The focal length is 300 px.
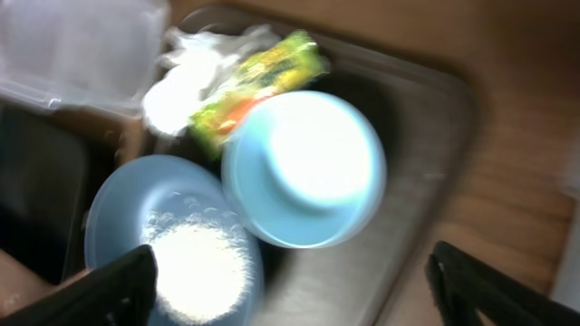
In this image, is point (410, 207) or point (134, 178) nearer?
point (410, 207)

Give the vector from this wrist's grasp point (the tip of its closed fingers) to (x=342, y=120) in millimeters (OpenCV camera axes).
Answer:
(43, -67, 135)

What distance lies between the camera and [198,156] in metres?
0.316

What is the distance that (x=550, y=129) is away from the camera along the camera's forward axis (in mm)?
211

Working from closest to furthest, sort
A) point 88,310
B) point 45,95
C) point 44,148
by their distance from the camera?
point 88,310 → point 45,95 → point 44,148

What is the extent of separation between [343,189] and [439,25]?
154 millimetres

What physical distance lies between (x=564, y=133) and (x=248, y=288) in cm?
29.0

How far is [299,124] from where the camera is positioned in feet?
0.856

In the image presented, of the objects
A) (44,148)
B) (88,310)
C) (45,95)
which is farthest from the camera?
(44,148)

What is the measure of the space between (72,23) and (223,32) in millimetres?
219

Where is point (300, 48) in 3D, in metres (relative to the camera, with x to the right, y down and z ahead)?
(0.011, -0.098, 0.255)

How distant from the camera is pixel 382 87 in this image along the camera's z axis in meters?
0.247

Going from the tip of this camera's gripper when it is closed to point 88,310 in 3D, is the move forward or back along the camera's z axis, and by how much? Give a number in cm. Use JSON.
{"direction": "back", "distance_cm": 3.0}

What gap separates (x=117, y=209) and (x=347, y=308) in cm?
25.7

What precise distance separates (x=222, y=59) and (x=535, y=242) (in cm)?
28.0

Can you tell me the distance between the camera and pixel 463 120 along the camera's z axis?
228 mm

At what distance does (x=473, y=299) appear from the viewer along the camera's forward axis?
0.074m

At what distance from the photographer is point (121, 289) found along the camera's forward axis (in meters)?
0.077

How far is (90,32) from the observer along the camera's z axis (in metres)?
0.355

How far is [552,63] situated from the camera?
0.209 metres

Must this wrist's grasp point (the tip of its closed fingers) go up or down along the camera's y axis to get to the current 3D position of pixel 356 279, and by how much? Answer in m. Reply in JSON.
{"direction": "down", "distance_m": 0.071}

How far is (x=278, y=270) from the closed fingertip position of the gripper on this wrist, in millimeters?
207

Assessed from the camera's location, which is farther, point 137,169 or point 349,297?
point 137,169

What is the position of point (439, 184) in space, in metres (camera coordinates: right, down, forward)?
(0.123, 0.018, 0.236)

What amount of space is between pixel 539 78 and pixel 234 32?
0.260m

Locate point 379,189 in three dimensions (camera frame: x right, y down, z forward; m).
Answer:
(0.079, 0.024, 0.252)

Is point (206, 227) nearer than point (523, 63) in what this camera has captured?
No
